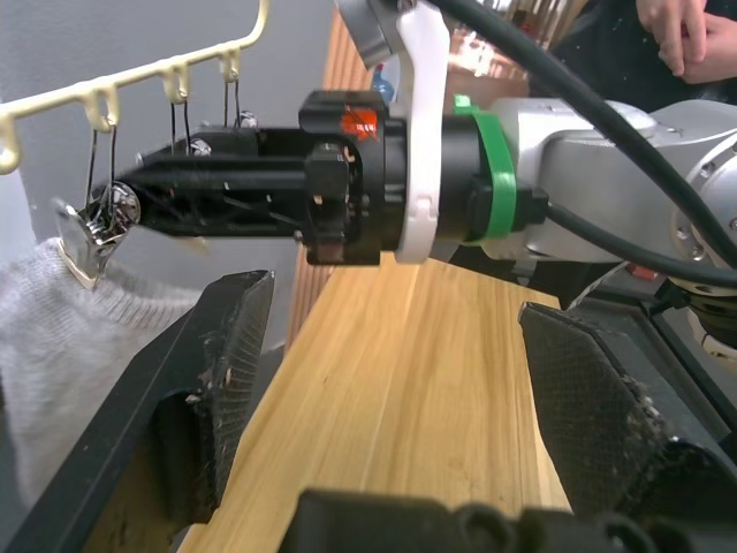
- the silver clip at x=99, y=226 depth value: 5.3 in.
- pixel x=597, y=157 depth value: 5.9 in.
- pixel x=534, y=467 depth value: 11.7 in.
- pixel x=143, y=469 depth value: 2.2 in.
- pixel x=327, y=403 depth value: 12.5 in.
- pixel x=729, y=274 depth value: 5.6 in.
